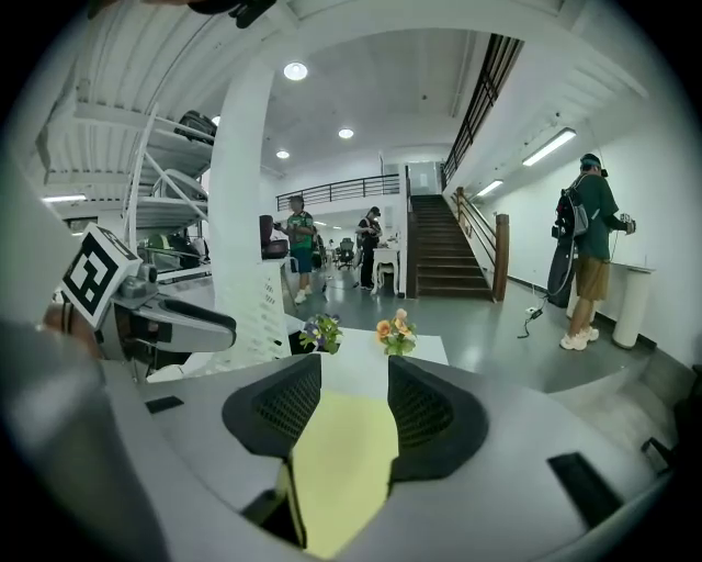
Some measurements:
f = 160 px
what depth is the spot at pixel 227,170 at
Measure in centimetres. It's 71.9 cm away.
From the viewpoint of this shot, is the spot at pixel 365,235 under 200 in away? yes
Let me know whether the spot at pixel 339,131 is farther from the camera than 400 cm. yes
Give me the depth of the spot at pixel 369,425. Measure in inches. I'd say 8.7 in.
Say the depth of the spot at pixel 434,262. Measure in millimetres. 2890 mm or so.
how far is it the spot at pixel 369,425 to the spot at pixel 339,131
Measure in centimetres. Just about 753.9 cm.
